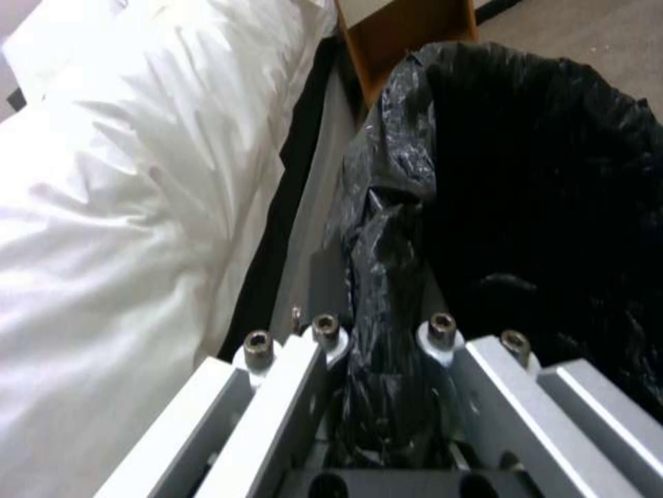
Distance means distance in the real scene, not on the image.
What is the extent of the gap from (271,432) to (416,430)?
37 millimetres

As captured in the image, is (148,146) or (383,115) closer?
(383,115)

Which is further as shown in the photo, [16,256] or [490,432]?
[16,256]

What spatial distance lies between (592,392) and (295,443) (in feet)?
0.22

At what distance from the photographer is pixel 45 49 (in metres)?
1.50

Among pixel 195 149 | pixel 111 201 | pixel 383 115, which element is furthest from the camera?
pixel 195 149

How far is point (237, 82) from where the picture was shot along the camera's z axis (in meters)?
0.51

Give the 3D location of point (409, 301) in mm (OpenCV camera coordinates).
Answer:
(23, 12, 95)

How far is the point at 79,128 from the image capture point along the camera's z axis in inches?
12.38

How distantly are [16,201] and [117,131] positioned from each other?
108mm

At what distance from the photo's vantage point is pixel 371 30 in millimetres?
1345

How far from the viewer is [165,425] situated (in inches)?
2.82

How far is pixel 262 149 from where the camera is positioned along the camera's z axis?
52.2 cm

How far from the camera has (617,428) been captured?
0.07m

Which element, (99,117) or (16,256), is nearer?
(16,256)

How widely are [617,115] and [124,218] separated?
36.4 cm

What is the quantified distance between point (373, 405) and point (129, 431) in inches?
9.69

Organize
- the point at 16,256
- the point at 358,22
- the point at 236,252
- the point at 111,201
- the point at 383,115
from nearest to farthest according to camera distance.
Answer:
the point at 383,115 → the point at 16,256 → the point at 111,201 → the point at 236,252 → the point at 358,22

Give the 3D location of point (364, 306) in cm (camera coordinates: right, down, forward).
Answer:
(1.0, 1.3, 9.4)

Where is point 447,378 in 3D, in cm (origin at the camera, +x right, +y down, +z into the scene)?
(3.1, 2.6, 8.8)

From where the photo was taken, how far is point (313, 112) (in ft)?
3.13

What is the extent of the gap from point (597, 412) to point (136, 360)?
0.30 meters

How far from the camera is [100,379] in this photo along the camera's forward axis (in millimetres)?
246
